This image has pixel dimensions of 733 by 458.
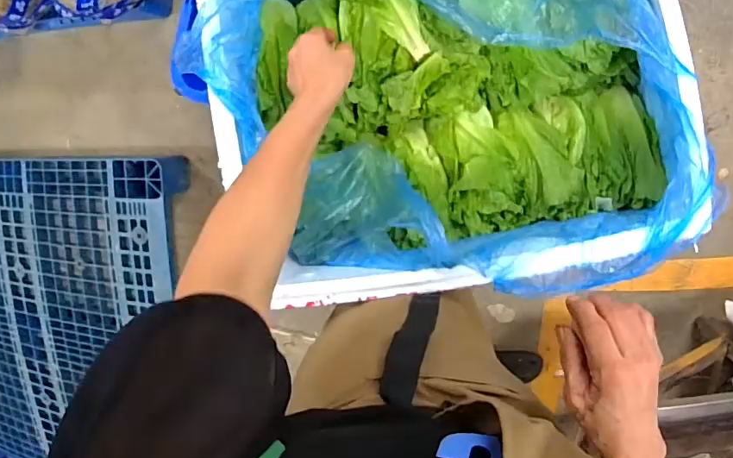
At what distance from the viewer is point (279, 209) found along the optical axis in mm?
450

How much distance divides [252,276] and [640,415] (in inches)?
12.26

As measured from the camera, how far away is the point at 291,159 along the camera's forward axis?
18.53 inches

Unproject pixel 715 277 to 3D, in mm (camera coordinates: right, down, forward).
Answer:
(945, 172, 1222)

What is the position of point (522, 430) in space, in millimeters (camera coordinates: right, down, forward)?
(82, 109, 261)

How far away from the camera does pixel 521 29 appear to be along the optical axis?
627 millimetres

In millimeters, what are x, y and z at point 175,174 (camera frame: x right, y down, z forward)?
(-474, -125, 1256)

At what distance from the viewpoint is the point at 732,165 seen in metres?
1.203

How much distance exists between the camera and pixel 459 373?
0.458 meters

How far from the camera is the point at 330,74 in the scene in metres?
0.536

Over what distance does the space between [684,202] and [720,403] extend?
1.728 ft

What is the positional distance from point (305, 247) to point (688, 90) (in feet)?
1.785

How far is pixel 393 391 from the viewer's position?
1.353 feet

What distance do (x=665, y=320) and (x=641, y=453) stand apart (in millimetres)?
1120

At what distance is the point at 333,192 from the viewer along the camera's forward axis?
72.1cm

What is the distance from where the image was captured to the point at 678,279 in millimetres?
1245
